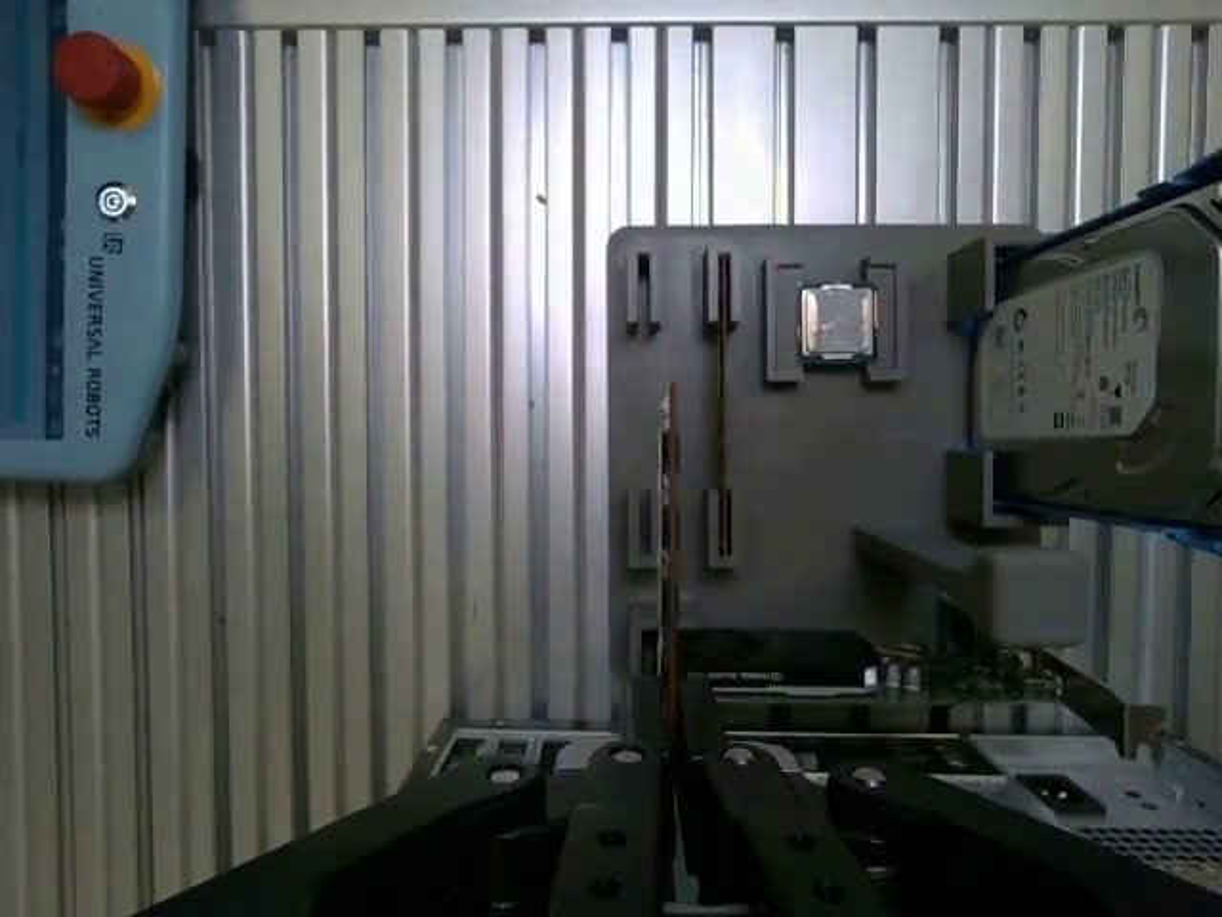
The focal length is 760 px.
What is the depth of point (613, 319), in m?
0.356
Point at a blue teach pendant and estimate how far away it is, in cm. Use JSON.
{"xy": [86, 230], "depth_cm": 32.4}
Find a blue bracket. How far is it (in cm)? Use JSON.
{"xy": [1158, 197], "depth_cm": 23.3}
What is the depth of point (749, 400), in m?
0.354
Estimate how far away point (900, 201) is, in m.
0.358
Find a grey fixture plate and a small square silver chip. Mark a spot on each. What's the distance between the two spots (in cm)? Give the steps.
Grey fixture plate: pixel (821, 518), depth ~ 35.6 cm
Small square silver chip: pixel (839, 321), depth ~ 34.1 cm
Offset across the image ~ 9.0 cm
Depth offset = 35.6 - 34.1 = 1.5 cm
Total distance = sqrt(offset across the image**2 + depth offset**2) = sqrt(9.0**2 + 1.5**2) = 9.1 cm
